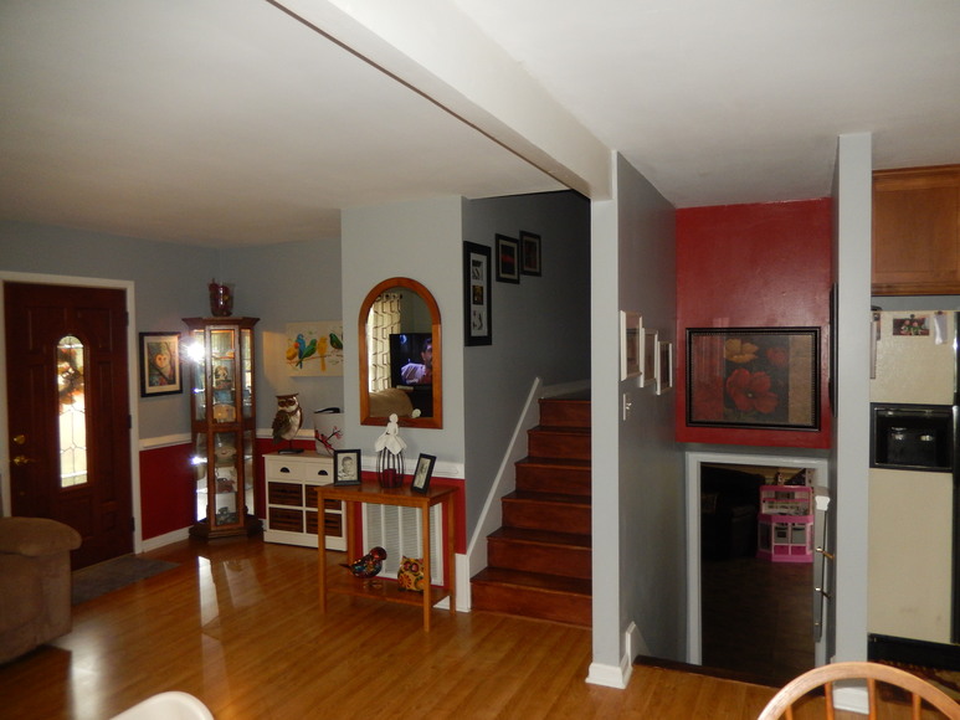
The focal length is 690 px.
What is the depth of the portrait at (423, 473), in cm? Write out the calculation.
Edge pixels: (428, 454), (418, 492)
Physical span ≈ 23.2 cm
Apparent span = √((428 − 418)² + (492 − 454)²) = 39 px
Distance from the camera = focal length × physical span ÷ apparent span = 690 × 23.2 ÷ 39 = 410.5 cm
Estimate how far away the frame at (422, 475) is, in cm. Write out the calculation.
Edge pixels: (428, 454), (418, 492)
Physical span ≈ 23.2 cm
Apparent span = √((428 − 418)² + (492 − 454)²) = 39 px
Distance from the camera = focal length × physical span ÷ apparent span = 690 × 23.2 ÷ 39 = 410.5 cm
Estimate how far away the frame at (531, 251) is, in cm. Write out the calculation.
Edge pixels: (530, 232), (530, 276)
Physical span ≈ 32.6 cm
Apparent span = 276 − 232 = 44 px
Distance from the camera = focal length × physical span ÷ apparent span = 690 × 32.6 ÷ 44 = 511.2 cm
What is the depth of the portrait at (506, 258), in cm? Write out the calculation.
Edge pixels: (507, 236), (507, 283)
Physical span ≈ 32.2 cm
Apparent span = 283 − 236 = 47 px
Distance from the camera = focal length × physical span ÷ apparent span = 690 × 32.2 ÷ 47 = 472.7 cm
